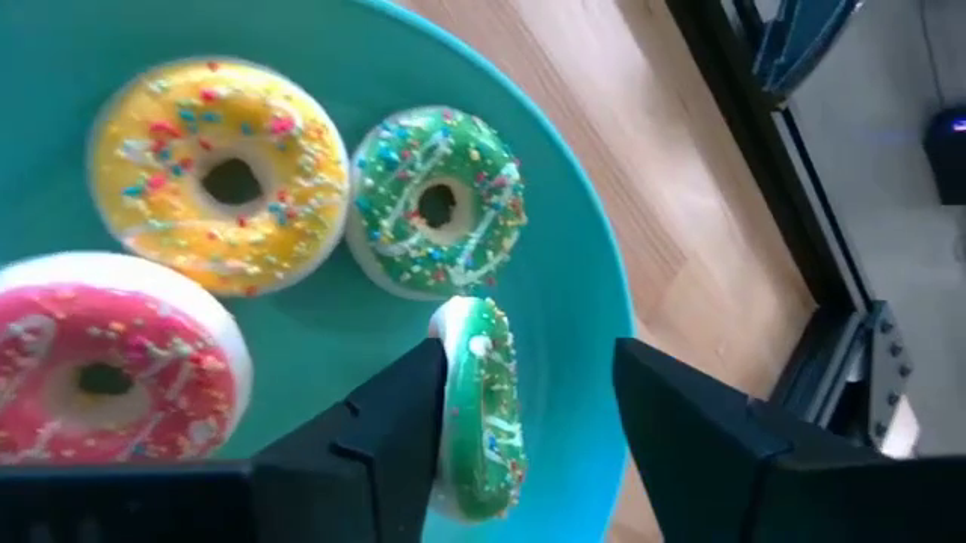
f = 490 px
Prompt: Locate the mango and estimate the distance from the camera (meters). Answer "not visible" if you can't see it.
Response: not visible

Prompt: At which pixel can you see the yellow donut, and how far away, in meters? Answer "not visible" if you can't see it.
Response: x=219, y=172, 0.10 m

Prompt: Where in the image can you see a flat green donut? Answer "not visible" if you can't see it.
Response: x=438, y=204

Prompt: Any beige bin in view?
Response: No.

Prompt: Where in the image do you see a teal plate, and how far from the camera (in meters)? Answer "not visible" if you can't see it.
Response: x=61, y=61, 0.08 m

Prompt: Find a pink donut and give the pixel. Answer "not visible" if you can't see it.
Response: x=106, y=385

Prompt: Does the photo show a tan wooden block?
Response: No.

